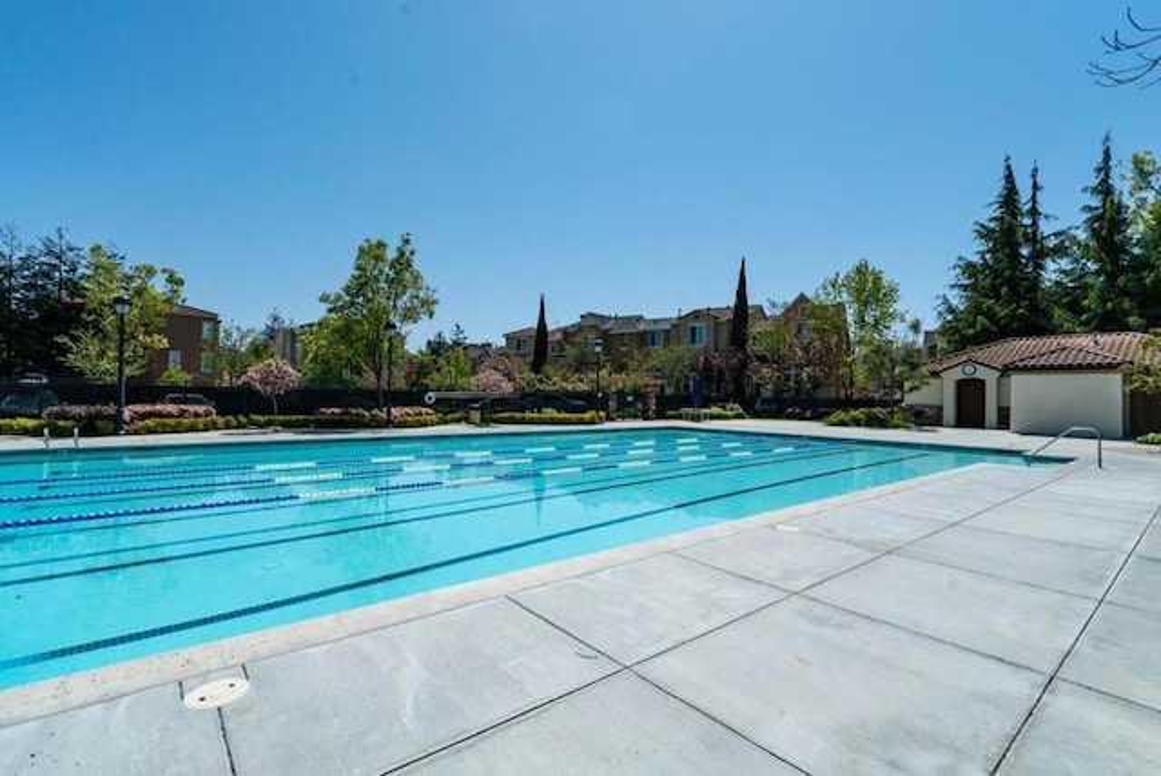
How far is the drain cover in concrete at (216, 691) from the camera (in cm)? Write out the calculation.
Opposite edges: (182, 702), (250, 685)
True size ≈ 30.4 cm
Size in pixels = sqrt((250 - 182)^2 + (702 - 685)^2) = 70 px
Focal length ≈ 590 px
Depth = focal length * true size / size in pixels = 590 * 30.4 / 70 = 256.2 cm
